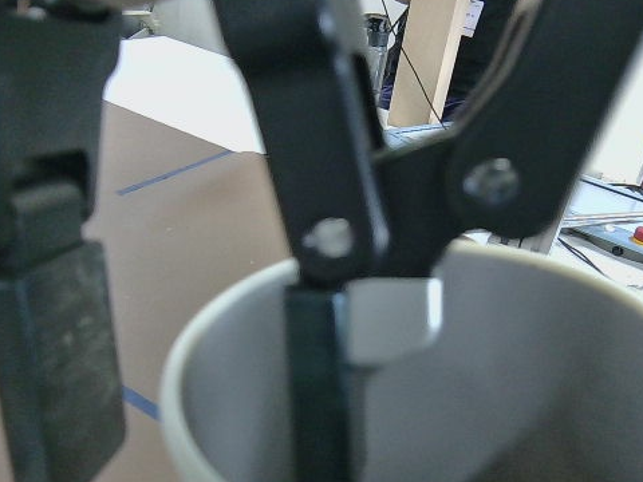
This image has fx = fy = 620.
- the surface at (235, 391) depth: 11.4 cm
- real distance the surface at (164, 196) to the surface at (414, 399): 60.0 cm
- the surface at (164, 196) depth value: 69.8 cm
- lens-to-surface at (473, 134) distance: 7.3 cm
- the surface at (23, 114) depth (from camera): 8.3 cm
